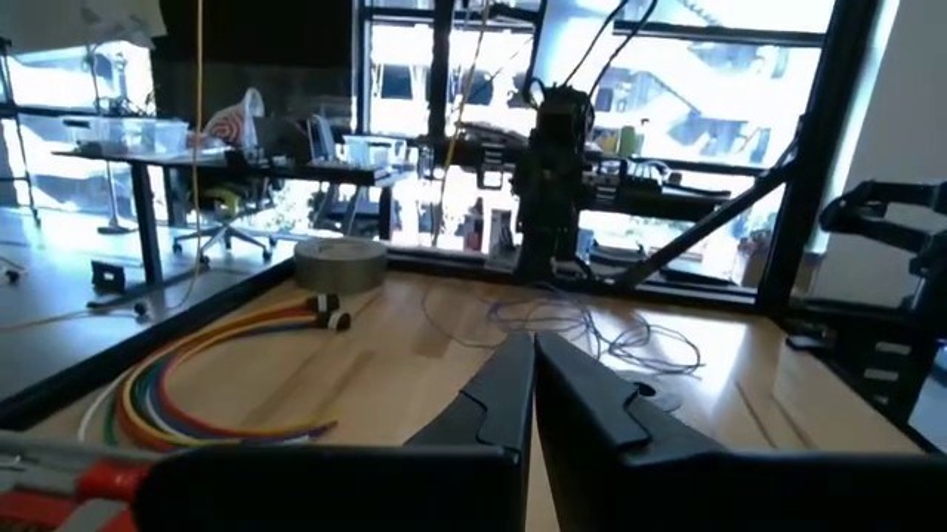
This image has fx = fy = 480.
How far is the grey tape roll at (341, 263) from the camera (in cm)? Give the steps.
Actual span ≈ 12.7 cm
Edges: (295, 266), (385, 266)
Span in the image = 385 - 295 = 90 px
Distance from the camera = focal length * actual span / span in the image = 480 * 12.7 / 90 = 67.7 cm
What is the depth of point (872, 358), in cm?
77.0
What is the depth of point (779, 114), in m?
2.96
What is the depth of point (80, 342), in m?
2.15
